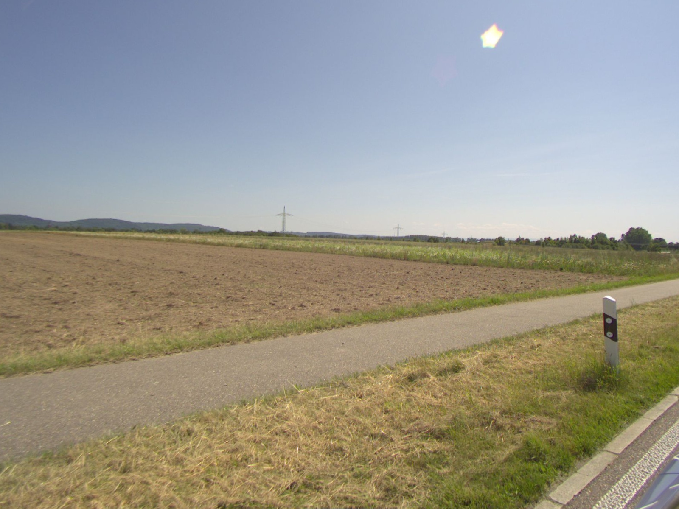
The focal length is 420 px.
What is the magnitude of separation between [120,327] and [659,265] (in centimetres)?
4271

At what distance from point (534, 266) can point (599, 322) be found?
28317 mm

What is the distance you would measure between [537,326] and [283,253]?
3636 centimetres

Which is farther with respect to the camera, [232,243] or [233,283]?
[232,243]

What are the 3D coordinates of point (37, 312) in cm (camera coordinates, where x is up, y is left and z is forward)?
(-141, 758, 1080)

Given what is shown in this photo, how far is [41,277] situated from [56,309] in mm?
10105

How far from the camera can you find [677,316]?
984 centimetres

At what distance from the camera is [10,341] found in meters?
7.98

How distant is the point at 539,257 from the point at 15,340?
42.0 m

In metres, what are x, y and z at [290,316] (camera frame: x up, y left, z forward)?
(-1.57, 1.27, 11.05)

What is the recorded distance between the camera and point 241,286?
54.6 feet

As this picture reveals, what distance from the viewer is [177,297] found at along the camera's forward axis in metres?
13.8

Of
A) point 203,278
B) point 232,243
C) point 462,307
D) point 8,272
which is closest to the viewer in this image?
point 462,307

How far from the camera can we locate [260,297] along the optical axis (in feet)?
45.9

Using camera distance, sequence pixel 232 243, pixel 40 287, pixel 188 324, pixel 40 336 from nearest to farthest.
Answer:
pixel 40 336
pixel 188 324
pixel 40 287
pixel 232 243

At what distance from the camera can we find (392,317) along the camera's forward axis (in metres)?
10.3

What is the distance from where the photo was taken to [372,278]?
21.8 metres

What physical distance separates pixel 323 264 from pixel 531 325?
2419 cm

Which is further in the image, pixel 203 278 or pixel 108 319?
pixel 203 278

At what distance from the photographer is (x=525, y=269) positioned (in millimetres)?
32609

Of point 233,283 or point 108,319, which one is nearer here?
point 108,319

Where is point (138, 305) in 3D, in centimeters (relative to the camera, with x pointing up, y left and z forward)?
(-139, 574, 1220)

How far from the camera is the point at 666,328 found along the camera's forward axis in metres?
7.98
